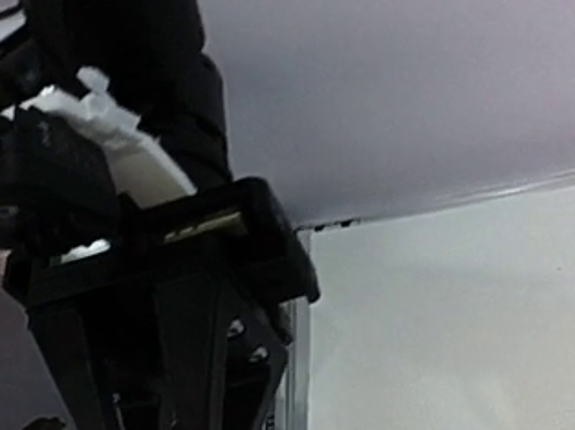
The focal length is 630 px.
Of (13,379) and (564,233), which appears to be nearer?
(564,233)

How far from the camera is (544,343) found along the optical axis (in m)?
0.495

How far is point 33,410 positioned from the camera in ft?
1.922

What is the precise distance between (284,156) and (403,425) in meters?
0.322

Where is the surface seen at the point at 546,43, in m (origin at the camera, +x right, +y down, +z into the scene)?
(0.257, -0.167, 0.565)

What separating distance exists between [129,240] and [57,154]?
63mm

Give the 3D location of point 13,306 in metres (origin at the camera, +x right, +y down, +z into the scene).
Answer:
(-0.329, 0.116, 0.702)

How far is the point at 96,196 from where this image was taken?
0.491 ft

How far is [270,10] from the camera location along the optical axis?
0.557m

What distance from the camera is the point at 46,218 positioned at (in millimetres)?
145

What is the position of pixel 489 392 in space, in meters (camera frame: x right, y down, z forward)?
(0.162, 0.148, 0.479)

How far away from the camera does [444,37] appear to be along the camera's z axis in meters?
0.568

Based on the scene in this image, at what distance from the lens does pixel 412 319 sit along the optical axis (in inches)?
21.82

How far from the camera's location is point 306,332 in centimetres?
57.7

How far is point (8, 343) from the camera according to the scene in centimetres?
66.1

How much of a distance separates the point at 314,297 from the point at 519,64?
45.7cm

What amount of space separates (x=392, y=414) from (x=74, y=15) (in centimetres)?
40.5

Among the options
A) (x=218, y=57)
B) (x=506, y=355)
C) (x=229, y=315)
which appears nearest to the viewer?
(x=229, y=315)

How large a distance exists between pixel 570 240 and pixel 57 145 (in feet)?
1.746

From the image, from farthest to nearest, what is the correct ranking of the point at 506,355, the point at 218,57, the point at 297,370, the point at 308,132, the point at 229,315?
the point at 308,132 > the point at 218,57 > the point at 297,370 > the point at 506,355 > the point at 229,315

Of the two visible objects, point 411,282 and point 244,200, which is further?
point 411,282

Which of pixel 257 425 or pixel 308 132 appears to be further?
pixel 308 132

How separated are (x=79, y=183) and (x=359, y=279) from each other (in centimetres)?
48.1
